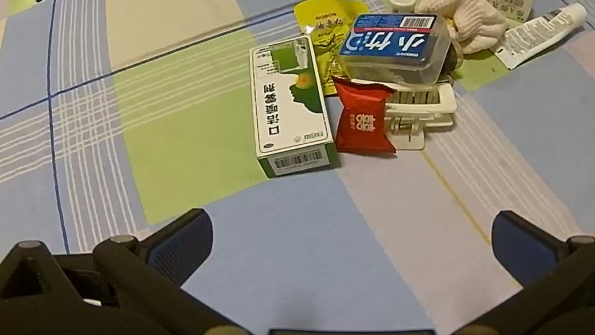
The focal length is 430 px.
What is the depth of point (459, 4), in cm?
38.6
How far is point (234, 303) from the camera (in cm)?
25.9
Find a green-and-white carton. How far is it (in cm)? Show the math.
Position in the image: (294, 102)
Endpoints: (253, 114), (325, 98)
Size in pixels = √((325 - 253)² + (114 - 98)²) = 74 px
Actual size ≈ 5.5 cm
Distance from the camera = focal length · actual size / size in pixels = 430 · 5.5 / 74 = 32.0 cm
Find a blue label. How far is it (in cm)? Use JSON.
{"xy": [395, 47], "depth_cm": 33.0}
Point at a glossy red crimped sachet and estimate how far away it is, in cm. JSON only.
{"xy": [363, 119], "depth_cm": 30.9}
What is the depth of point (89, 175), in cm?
30.4
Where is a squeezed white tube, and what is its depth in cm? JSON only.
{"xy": [541, 33], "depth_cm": 42.7}
